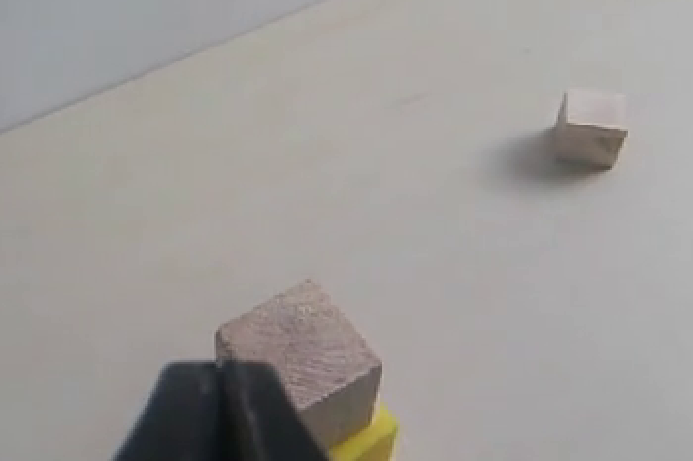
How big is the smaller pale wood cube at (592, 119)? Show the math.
Real size ≈ 5.4 cm
Edges: (585, 165), (597, 91)
Size in pixels = sqrt((597 - 585)^2 + (165 - 91)^2) = 75 px
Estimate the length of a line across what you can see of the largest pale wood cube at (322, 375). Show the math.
Real size ≈ 6.8 cm
Edges: (255, 309), (369, 422)
Size in pixels = sqrt((369 - 255)^2 + (422 - 309)^2) = 161 px
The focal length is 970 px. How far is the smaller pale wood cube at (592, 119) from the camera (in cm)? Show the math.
Distance = focal length * real size / size in pixels = 970 * 5.4 / 75 = 69.8 cm
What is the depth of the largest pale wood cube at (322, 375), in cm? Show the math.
Distance = focal length * real size / size in pixels = 970 * 6.8 / 161 = 41.0 cm
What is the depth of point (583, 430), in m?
0.57
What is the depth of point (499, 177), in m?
0.71
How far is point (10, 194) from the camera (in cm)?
70.7
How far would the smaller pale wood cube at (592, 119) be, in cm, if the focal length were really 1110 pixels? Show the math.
Distance = focal length * real size / size in pixels = 1110 * 5.4 / 75 = 79.9 cm
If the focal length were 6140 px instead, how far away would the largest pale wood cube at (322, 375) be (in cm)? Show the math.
Distance = focal length * real size / size in pixels = 6140 * 6.8 / 161 = 259.3 cm
